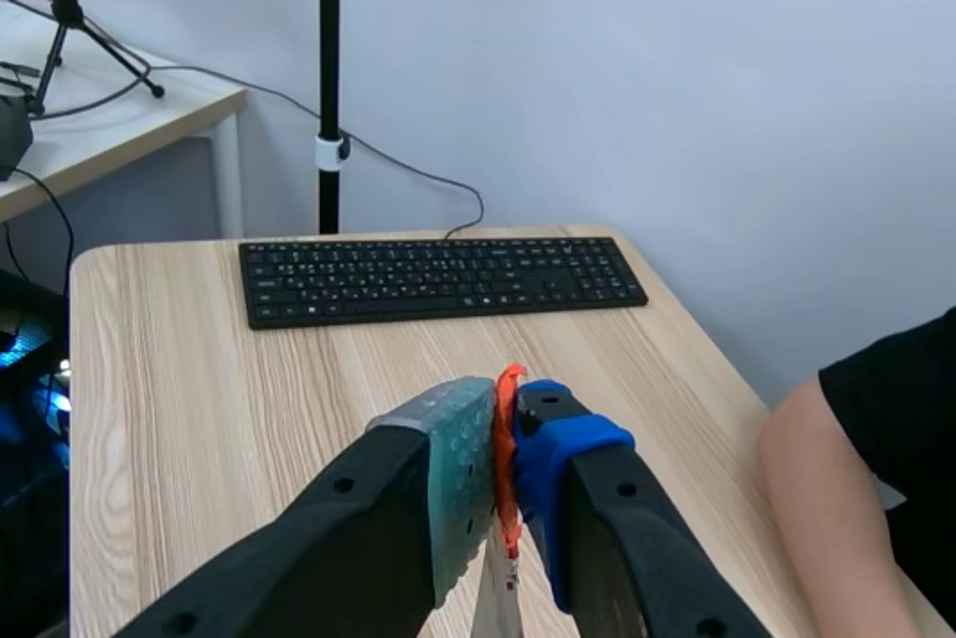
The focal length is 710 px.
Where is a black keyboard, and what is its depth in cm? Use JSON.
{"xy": [318, 283], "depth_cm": 67.0}
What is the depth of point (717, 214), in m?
0.823
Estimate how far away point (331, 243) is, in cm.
71.5
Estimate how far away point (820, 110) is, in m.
0.719
